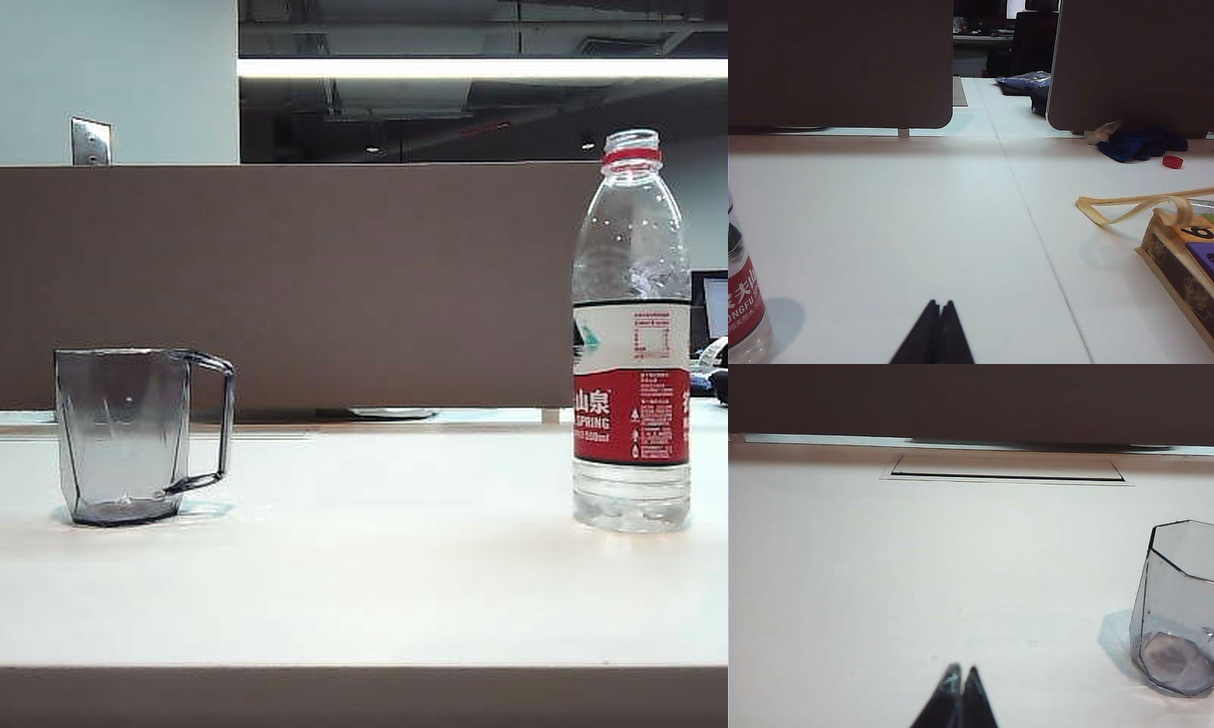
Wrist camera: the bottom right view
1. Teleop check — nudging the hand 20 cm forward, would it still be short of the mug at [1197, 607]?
no
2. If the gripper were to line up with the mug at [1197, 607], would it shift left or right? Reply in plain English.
Aligning the TCP with the mug at [1197, 607] requires a shift to the right.
